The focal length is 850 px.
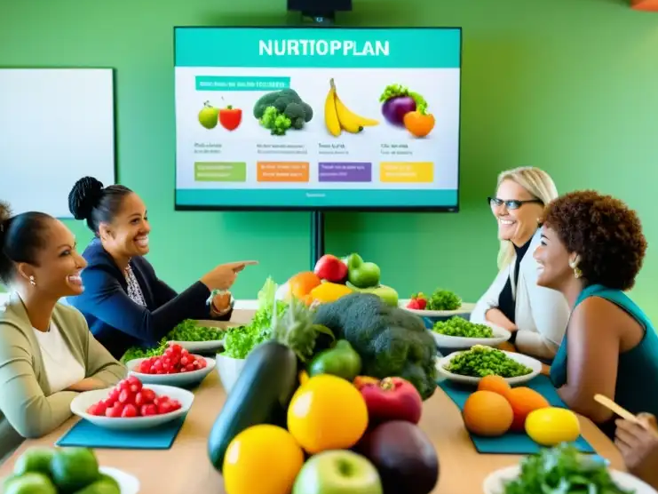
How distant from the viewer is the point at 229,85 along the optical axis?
4605 mm

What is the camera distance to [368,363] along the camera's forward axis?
1.48 m

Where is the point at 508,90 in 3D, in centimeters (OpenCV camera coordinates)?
(103, -90, 484)

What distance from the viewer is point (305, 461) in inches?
48.3

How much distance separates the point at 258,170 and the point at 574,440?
3264 mm

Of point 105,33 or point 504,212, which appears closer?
point 504,212

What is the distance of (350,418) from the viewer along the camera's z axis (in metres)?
1.19

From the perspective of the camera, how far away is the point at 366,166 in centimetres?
464

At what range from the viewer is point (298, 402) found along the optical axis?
121 cm

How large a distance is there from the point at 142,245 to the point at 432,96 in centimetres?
225

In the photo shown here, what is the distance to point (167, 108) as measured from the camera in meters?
4.88

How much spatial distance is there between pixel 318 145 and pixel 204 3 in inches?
42.0

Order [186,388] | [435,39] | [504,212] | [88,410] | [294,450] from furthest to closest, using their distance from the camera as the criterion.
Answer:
[435,39] → [504,212] → [186,388] → [88,410] → [294,450]

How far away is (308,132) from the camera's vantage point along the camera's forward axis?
4.63 meters

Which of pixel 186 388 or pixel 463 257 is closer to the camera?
pixel 186 388

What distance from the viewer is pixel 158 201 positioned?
493 centimetres

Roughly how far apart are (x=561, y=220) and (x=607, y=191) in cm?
291

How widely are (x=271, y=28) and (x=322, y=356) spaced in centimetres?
351

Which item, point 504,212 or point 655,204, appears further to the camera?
point 655,204

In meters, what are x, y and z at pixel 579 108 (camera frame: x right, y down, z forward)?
(1.44, -0.80, 4.85)

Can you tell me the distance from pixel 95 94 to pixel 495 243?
8.05ft

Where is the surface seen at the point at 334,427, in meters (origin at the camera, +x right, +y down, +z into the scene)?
(0.01, 0.25, 1.18)

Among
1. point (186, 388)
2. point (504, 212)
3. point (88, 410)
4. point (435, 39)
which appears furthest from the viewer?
point (435, 39)
